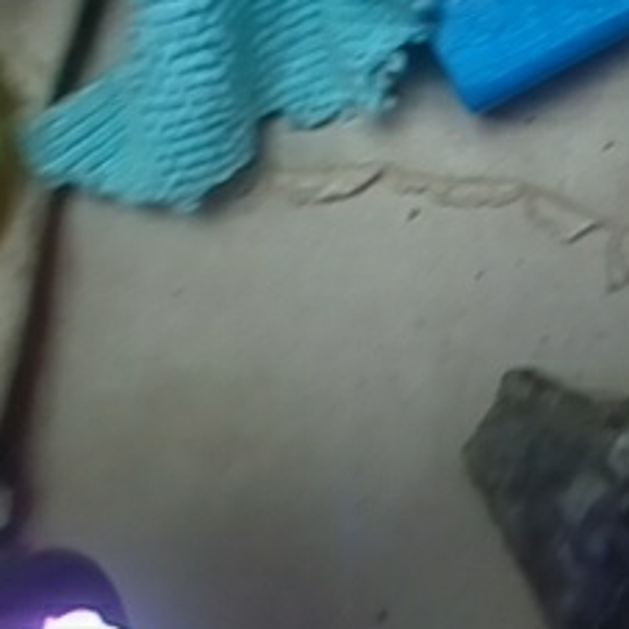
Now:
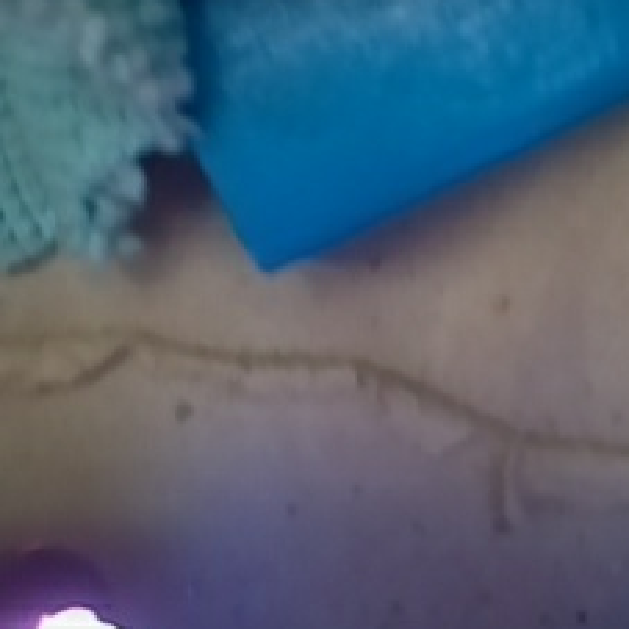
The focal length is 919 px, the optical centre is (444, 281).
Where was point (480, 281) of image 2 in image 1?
[595, 130]
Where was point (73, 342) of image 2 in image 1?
[350, 170]
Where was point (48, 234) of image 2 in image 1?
[334, 106]
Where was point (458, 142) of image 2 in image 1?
[579, 32]
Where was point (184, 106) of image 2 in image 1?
[429, 16]
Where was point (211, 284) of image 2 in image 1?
[431, 134]
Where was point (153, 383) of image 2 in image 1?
[396, 196]
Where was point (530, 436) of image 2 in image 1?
[628, 228]
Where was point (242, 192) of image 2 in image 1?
[459, 64]
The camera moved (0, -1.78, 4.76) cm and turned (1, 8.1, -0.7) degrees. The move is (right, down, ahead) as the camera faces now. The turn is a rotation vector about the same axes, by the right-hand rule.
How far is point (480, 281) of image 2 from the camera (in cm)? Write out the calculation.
In image 1: (595, 130)
Lens distortion: small
With the camera's turn undone = (595, 130) rotated by (-1, -8.1, 0.7) degrees = (465, 149)
Disparity in y = 149 - 281 = -132 px
Pixels from centre = 149 - 281 = -132 px
Depth = (focal length * move down - pixels from centre * move ahead) / disparity = (919 * (-1.78) - (-132) * 4.76) / (-132) = (-1635.82 - (-628.32)) / (-132) = -1007.5 / (-132) = 7.6 cm
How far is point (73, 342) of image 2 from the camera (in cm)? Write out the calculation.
In image 1: (350, 170)
Lens distortion: small
With the camera's turn undone = (350, 170) rotated by (-1, -8.1, 0.7) degrees = (218, 182)
Disparity in y = 182 - 342 = -160 px
Pixels from centre = 182 - 281 = -99 px
Depth = (focal length * move down - pixels from centre * move ahead) / disparity = (919 * (-1.78) - (-99) * 4.76) / (-160) = (-1635.82 - (-471.24)) / (-160) = -1164.58 / (-160) = 7.3 cm
